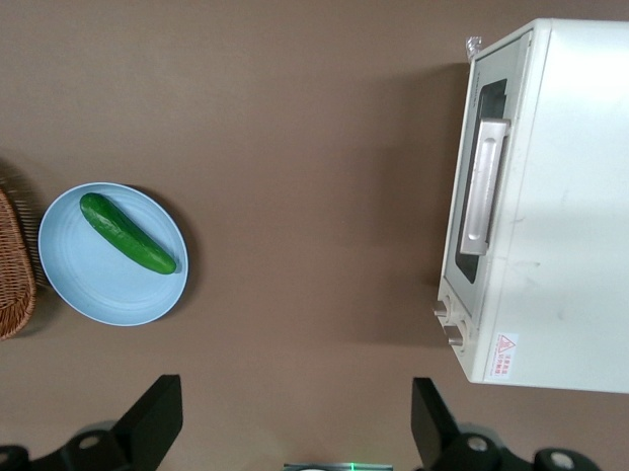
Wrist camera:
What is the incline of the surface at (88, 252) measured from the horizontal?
around 1 deg
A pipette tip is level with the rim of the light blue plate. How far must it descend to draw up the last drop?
around 1.7 centimeters
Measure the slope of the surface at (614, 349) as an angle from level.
around 1 deg
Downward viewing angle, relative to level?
around 74 deg
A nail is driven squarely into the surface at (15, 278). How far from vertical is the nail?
around 6 deg
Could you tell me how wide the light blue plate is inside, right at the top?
around 21.1 centimeters
